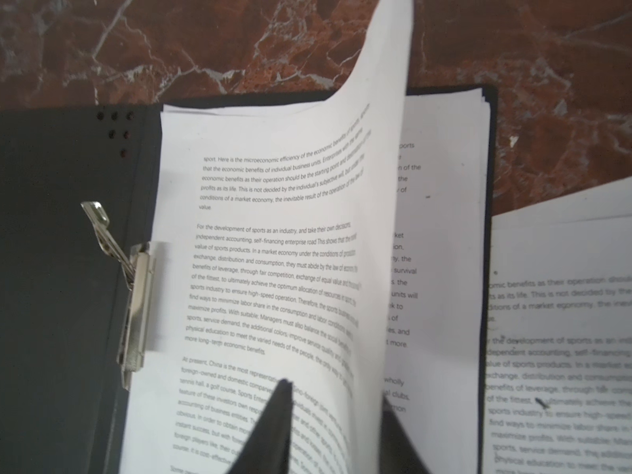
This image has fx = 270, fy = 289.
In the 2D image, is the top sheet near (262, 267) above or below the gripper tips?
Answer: The top sheet near (262, 267) appears above the gripper tips in the 2D image.
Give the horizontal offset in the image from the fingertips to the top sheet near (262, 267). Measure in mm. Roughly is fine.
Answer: The left/right gap between the gripper fingers and the top sheet near (262, 267) measures 39 mm to the left.
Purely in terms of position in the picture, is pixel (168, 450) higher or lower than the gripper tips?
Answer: In the picture, pixel (168, 450) appears lower than the gripper tips.
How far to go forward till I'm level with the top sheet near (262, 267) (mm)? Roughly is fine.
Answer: In the gripper's forward direction, the gap from the tips to the top sheet near (262, 267) measures 88 mm.
